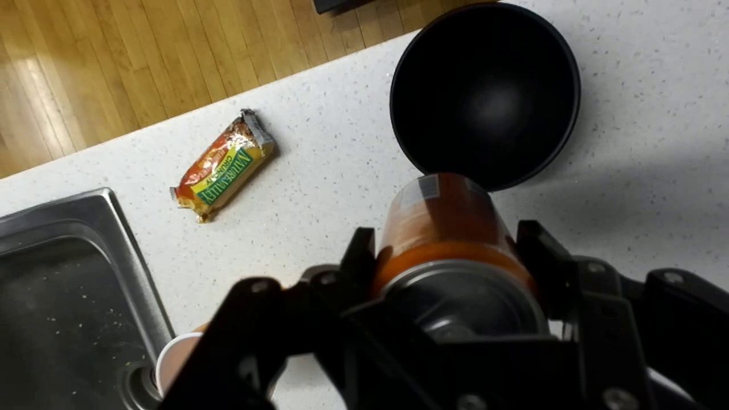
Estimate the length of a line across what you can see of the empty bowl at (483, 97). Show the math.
Actual size ≈ 11.9 cm
Edge pixels: (395, 68), (576, 119)
Size in pixels = √((576 − 395)² + (119 − 68)²) = 188 px
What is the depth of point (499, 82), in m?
0.326
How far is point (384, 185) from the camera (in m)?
0.368
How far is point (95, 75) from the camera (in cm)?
147.7
